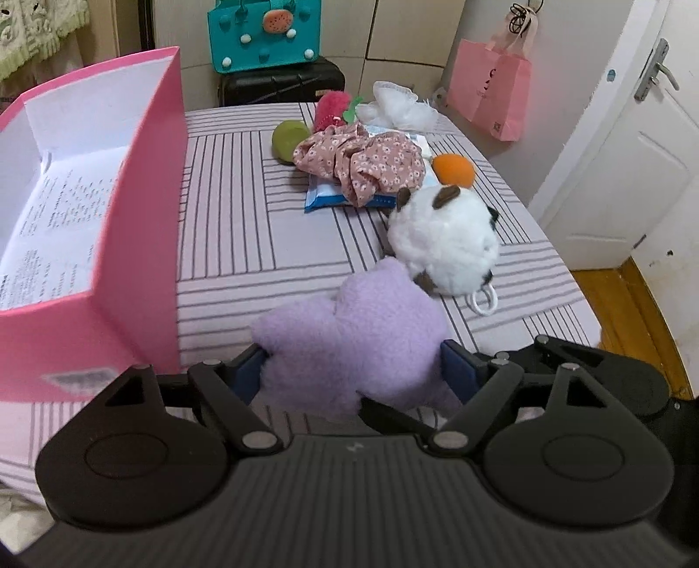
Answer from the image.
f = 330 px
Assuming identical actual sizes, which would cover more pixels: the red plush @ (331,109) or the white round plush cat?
the white round plush cat
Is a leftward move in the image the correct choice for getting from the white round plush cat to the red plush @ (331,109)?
yes
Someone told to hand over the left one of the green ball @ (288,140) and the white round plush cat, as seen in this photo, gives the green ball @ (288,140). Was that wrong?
no
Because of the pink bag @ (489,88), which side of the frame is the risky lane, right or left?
right
